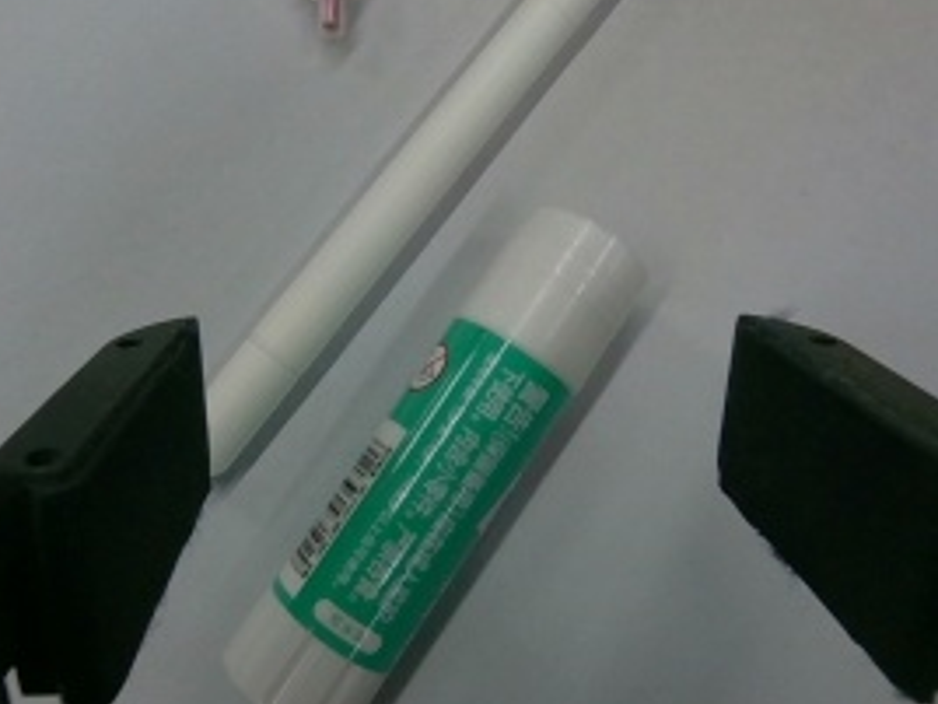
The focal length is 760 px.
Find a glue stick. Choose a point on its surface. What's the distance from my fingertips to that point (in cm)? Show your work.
Where the fingertips would meet: pixel (470, 359), depth ≈ 11.4 cm
Glue stick: pixel (327, 632), depth ≈ 11.9 cm
Ahead = object depth - fingertip depth = 11.9 - 11.4 = 0.5 cm
Right of the fingertips ≈ -2.2 cm
Down from the fingertips ≈ 4.3 cm
Straight-line distance = sqrt(ahead^2 + right^2 + down^2) = sqrt(0.5^2 + (-2.2)^2 + 4.3^2) = 4.9 cm
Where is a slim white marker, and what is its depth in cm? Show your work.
Pixel: (316, 302)
Edges: (386, 165), (435, 205)
Apparent size = sqrt((435 - 386)^2 + (205 - 165)^2) = 63 px
Real size ≈ 1.3 cm
Distance = focal length * real size / apparent size = 760 * 1.3 / 63 = 15.7 cm
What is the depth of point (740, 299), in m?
0.150
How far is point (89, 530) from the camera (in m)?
0.066
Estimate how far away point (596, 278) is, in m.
0.130
